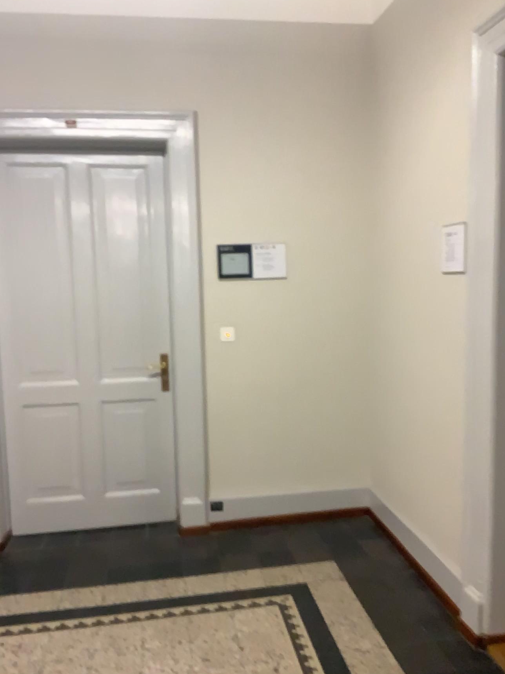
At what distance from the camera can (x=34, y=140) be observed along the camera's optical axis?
3.62 meters

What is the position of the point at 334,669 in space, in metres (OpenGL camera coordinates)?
(0.32, -1.29, -2.46)

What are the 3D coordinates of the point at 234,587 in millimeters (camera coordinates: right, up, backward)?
(-90, -1235, -3129)

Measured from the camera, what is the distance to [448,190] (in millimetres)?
2823

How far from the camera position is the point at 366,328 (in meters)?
3.94

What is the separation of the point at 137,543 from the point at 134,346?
3.87ft

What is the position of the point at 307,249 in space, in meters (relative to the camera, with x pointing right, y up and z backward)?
(0.34, 0.54, -3.84)

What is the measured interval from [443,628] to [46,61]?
351 centimetres

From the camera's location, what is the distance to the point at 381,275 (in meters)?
3.77

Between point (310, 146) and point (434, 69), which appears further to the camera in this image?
point (310, 146)

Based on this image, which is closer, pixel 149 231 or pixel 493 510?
pixel 493 510

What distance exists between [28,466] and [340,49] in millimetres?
3134

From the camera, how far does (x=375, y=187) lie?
3.83m

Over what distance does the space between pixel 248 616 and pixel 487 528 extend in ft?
3.69

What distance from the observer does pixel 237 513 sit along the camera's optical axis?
3.87 meters

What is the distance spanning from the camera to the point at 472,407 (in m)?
2.67

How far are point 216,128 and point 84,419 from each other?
1.93 m

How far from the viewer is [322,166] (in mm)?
3798

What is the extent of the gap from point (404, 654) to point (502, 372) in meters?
1.20

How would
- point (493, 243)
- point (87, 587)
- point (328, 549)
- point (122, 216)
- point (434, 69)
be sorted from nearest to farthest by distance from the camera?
point (493, 243)
point (434, 69)
point (87, 587)
point (328, 549)
point (122, 216)

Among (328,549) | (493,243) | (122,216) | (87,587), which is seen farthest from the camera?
(122,216)

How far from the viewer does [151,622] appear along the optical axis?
284 centimetres

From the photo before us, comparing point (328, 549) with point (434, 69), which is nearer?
point (434, 69)
